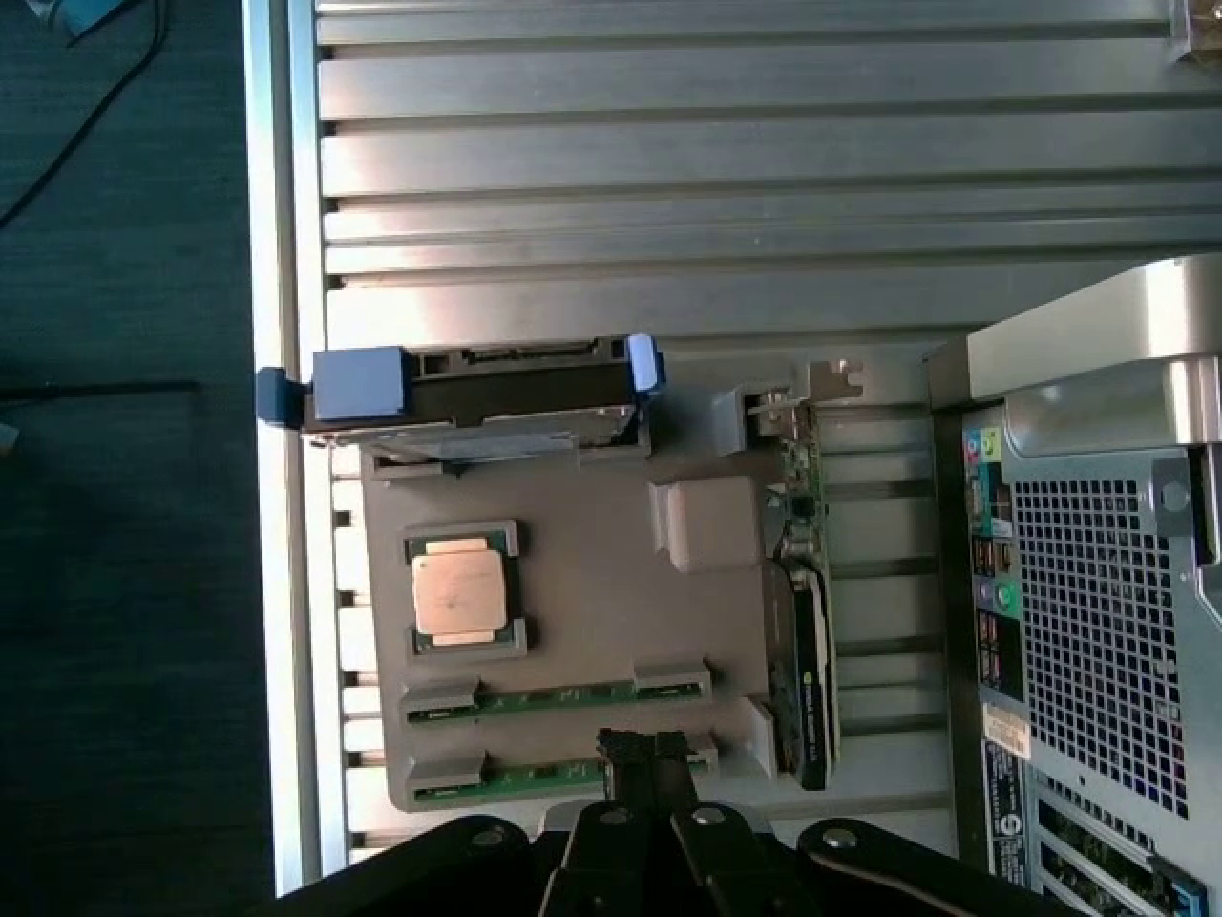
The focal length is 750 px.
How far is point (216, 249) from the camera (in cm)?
124.5
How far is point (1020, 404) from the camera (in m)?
0.322
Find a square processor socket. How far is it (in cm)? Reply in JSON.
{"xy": [461, 600], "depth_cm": 35.5}
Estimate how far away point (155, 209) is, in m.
1.252
